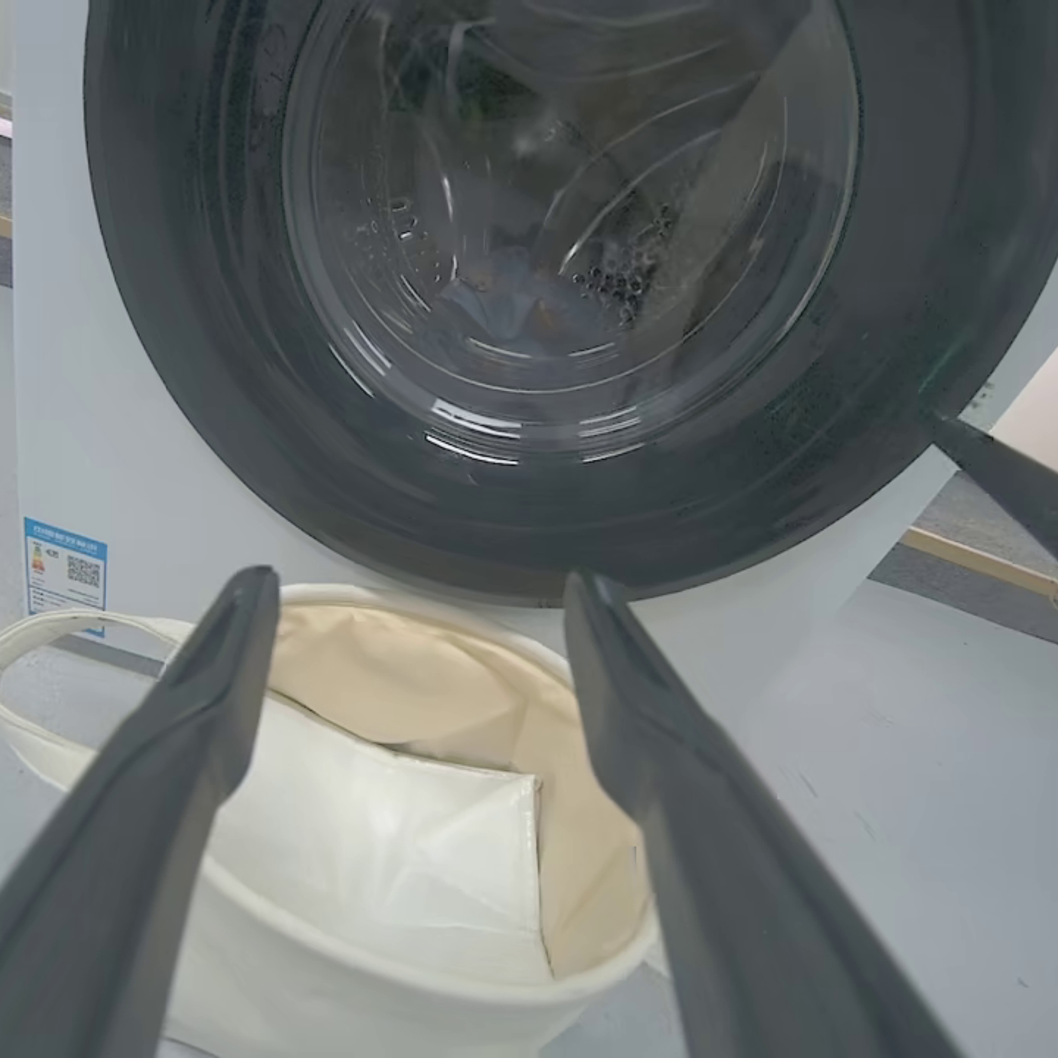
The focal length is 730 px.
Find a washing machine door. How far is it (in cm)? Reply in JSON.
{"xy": [920, 219], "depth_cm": 34.4}
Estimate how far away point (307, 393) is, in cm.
44.0
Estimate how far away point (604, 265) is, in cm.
44.4
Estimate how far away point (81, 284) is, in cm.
43.8
